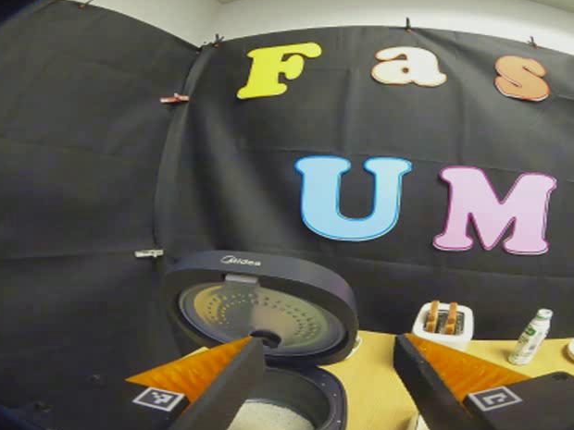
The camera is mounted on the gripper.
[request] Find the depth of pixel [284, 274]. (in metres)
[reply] Around 0.26 metres.
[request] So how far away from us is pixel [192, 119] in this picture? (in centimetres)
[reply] About 104 centimetres from the camera.
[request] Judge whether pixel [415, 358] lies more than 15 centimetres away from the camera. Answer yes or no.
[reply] no
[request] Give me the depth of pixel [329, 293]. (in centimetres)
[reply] That's 26 centimetres.
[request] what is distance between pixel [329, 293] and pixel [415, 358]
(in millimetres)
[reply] Roughly 154 millimetres.
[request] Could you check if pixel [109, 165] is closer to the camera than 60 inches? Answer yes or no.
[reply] yes
